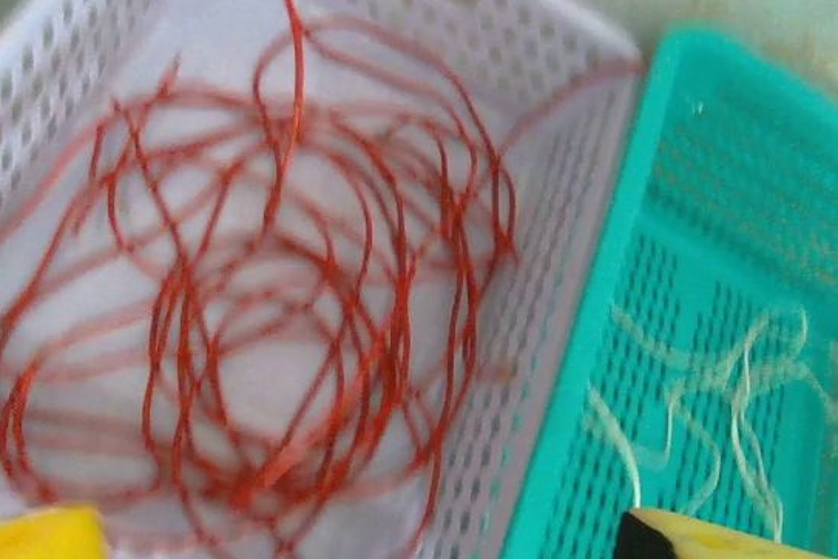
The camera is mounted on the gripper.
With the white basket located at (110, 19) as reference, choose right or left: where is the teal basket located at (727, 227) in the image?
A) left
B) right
B) right
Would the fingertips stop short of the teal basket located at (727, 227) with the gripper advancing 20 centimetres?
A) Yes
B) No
A) Yes
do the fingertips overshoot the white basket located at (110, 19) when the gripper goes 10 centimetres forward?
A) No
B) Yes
A) No
